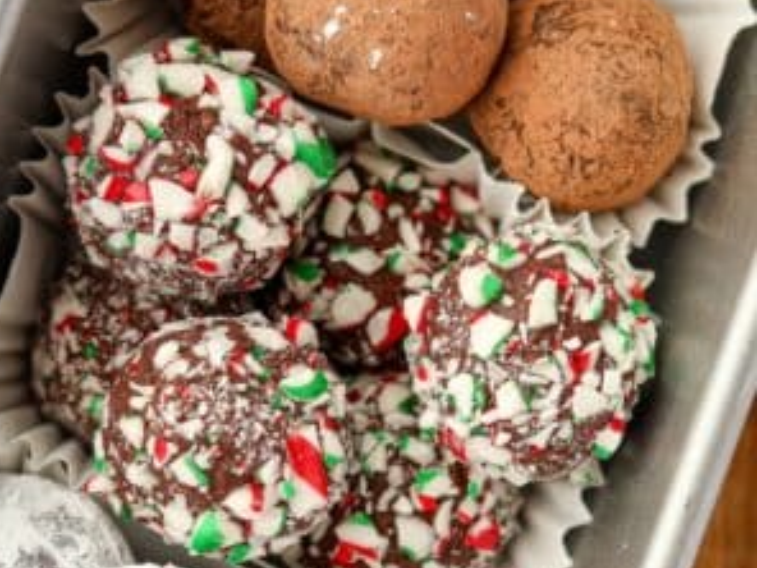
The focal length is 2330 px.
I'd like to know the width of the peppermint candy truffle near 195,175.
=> 0.03 meters.
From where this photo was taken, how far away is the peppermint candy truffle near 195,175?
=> 0.29 meters.
